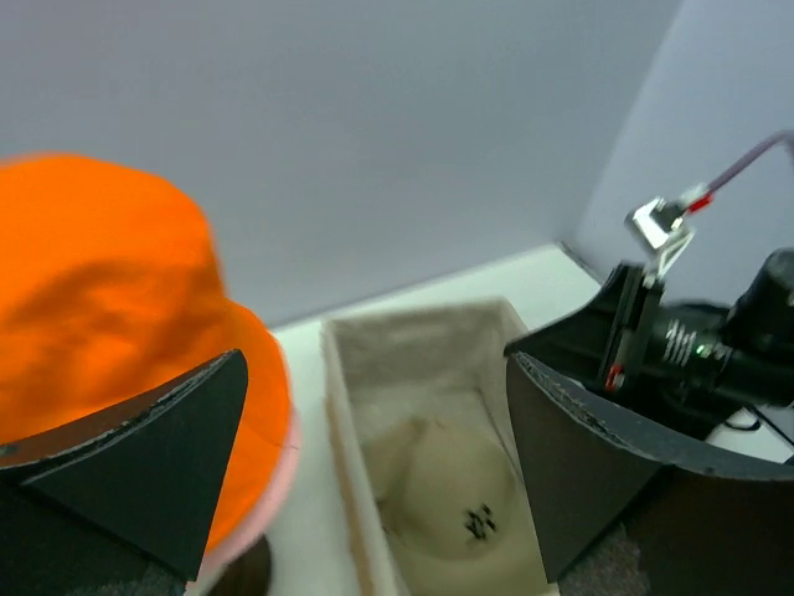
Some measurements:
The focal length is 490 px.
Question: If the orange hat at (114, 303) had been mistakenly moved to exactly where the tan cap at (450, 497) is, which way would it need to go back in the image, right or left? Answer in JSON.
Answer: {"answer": "left"}

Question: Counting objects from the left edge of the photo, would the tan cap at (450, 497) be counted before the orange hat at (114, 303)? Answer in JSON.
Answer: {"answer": "no"}

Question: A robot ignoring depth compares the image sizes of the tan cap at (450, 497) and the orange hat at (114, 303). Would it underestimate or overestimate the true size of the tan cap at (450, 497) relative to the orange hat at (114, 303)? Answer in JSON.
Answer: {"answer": "underestimate"}

